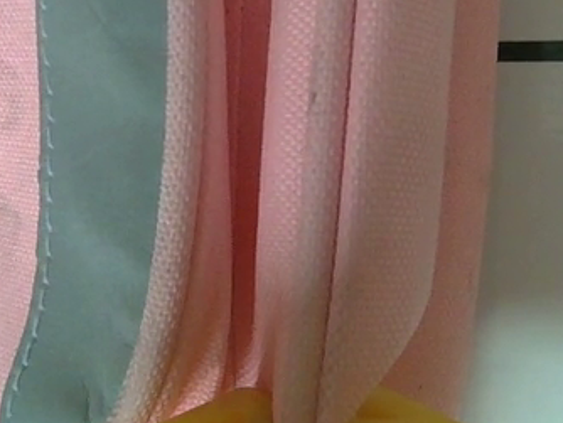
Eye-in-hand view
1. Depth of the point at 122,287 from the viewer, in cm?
It's 9.9cm away.
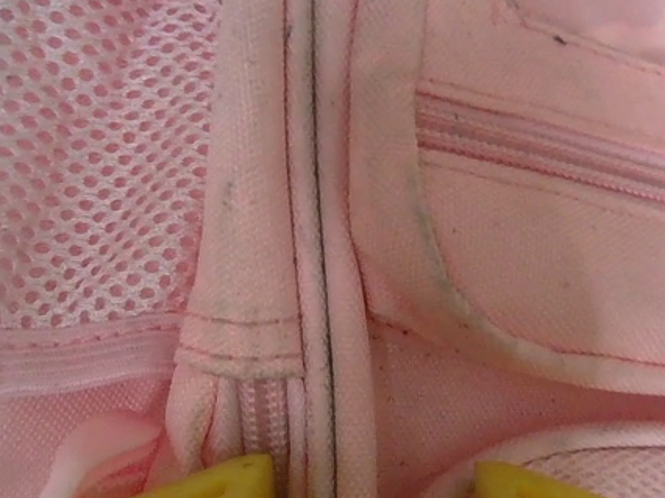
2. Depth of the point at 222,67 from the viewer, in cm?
It's 9.1cm away.
